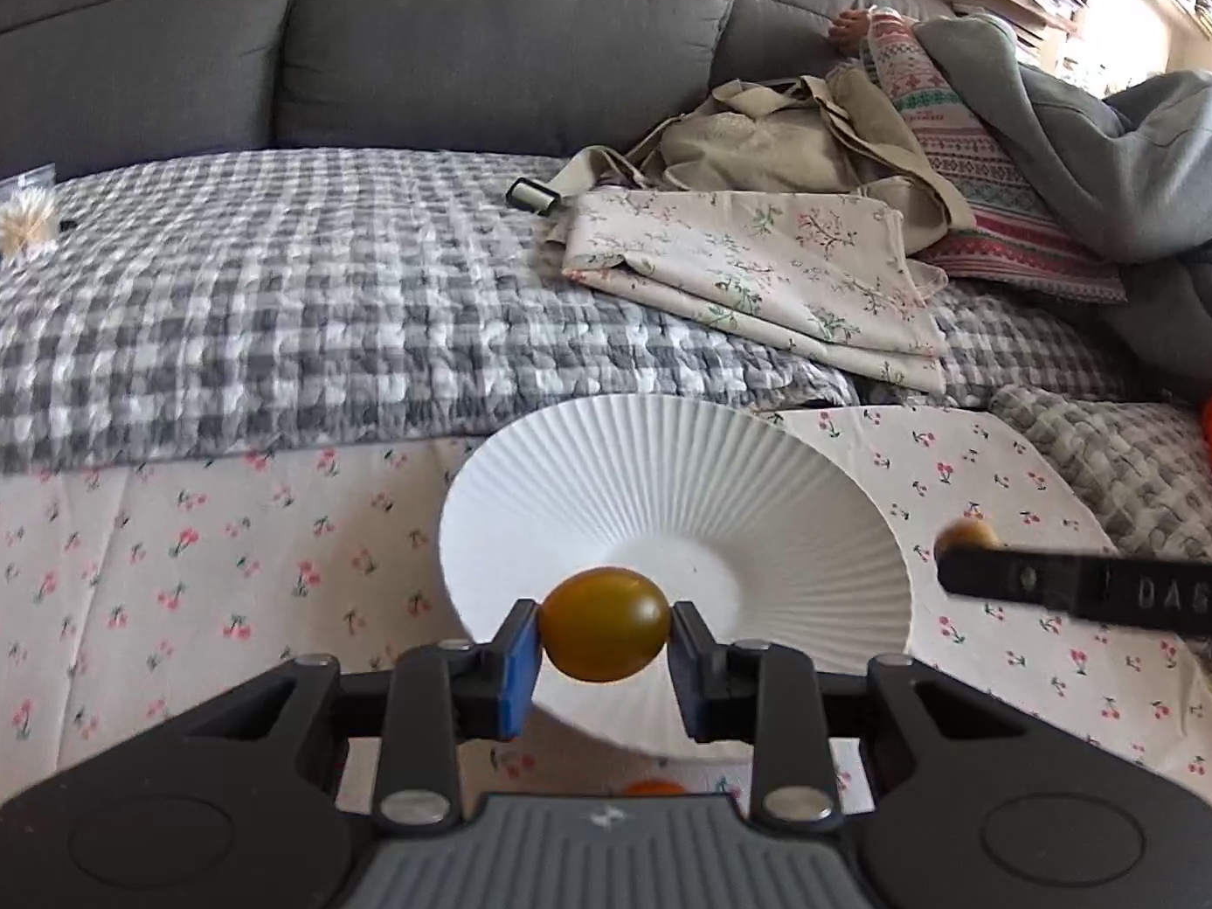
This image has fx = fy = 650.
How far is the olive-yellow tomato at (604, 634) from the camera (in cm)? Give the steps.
Real size ≈ 2.7 cm
Edges: (604, 566), (604, 684)
Size in the image = 684 - 566 = 118 px
Distance from the camera = focal length · real size / size in the image = 650 · 2.7 / 118 = 14.9 cm
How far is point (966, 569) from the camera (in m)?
0.17
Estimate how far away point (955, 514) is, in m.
0.37
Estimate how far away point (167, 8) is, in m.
0.54
